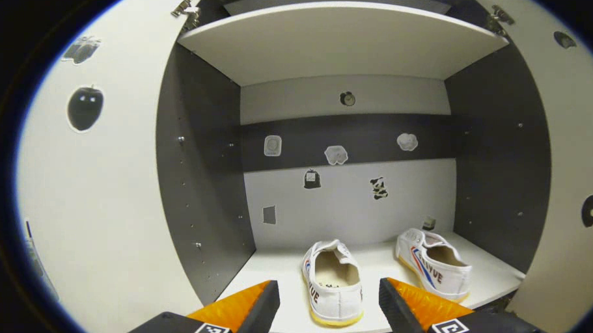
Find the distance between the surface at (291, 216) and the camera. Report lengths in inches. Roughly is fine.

~17 in

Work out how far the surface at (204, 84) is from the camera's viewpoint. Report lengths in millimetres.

~294 mm

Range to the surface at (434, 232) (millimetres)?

~401 mm

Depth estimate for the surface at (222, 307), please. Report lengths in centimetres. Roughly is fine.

~9 cm

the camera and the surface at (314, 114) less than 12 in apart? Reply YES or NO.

NO

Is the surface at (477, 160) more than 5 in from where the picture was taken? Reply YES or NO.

YES

